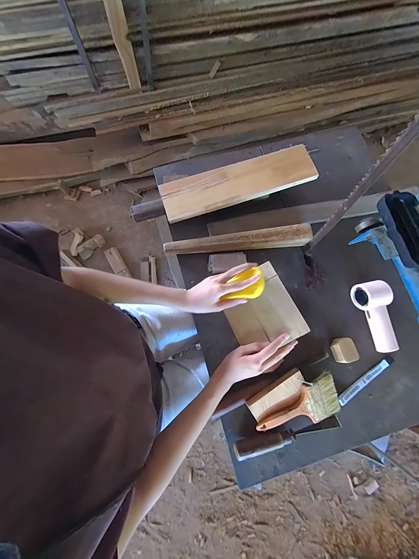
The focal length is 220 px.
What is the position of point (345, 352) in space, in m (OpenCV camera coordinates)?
(0.303, 0.162, 0.499)

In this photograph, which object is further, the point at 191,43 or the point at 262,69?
the point at 262,69

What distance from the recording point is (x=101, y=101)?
1.166 metres

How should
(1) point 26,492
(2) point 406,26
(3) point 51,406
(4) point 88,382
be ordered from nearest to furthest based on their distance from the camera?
(1) point 26,492 → (3) point 51,406 → (4) point 88,382 → (2) point 406,26

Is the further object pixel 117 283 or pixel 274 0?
pixel 274 0

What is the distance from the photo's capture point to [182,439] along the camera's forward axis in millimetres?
404

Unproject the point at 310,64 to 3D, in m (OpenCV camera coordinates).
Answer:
(0.560, -1.187, 1.235)

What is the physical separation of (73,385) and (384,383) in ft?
2.070

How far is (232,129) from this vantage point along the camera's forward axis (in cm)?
130.3

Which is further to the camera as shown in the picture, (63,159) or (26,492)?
(63,159)

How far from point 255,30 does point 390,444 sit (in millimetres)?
2241

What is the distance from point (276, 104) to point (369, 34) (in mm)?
548

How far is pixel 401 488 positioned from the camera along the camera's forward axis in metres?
1.161

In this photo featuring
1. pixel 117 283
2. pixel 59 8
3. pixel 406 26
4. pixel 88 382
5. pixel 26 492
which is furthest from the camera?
pixel 406 26

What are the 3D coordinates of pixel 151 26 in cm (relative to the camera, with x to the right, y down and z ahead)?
(-27.3, -118.3, 104.6)

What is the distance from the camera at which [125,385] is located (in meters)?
0.301

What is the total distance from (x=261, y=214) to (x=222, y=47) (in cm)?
113.2

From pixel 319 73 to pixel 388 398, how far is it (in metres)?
1.639

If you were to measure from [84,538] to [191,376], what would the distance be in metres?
0.337

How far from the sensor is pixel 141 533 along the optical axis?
1035 millimetres

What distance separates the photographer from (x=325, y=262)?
57.4cm

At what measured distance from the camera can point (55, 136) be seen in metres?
1.404

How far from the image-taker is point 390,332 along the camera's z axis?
1.675 feet
